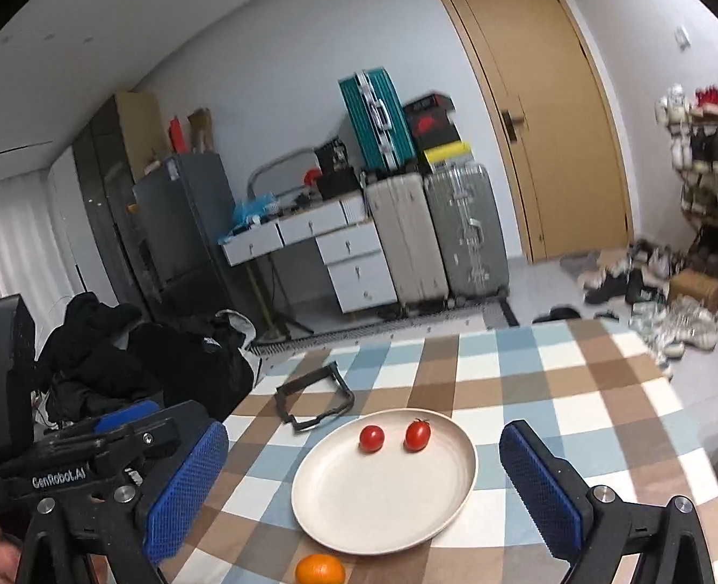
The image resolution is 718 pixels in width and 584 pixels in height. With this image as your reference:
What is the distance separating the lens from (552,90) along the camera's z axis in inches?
67.39

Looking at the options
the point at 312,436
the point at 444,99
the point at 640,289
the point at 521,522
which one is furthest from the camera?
the point at 444,99

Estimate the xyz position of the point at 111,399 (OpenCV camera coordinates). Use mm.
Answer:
(-620, 245, 618)

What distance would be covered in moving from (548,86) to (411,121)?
110.7 centimetres

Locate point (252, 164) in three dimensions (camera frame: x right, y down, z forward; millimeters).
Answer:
(-828, -1019, 2369)

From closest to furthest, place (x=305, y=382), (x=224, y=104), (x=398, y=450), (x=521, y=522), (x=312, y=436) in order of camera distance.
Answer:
(x=521, y=522) < (x=398, y=450) < (x=312, y=436) < (x=305, y=382) < (x=224, y=104)

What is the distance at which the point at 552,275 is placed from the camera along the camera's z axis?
6.318 ft

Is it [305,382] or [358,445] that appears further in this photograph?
[305,382]

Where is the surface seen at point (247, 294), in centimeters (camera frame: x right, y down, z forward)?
(-82.8, 0.3, 235.6)

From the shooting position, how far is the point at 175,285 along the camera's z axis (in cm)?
225.4

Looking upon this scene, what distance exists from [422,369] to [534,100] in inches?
88.30

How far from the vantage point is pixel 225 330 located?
1.149m

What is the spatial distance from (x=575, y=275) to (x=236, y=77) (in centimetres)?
291.7

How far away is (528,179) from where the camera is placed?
199.6cm

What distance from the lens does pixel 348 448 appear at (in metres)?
0.384

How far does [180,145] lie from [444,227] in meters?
2.174

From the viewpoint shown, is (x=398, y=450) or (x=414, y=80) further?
(x=414, y=80)

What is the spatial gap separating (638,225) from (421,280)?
1821 millimetres

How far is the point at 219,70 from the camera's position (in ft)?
7.003

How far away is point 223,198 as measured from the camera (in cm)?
234.3

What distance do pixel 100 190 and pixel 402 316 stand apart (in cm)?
284.9

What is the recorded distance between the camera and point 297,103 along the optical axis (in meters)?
2.139
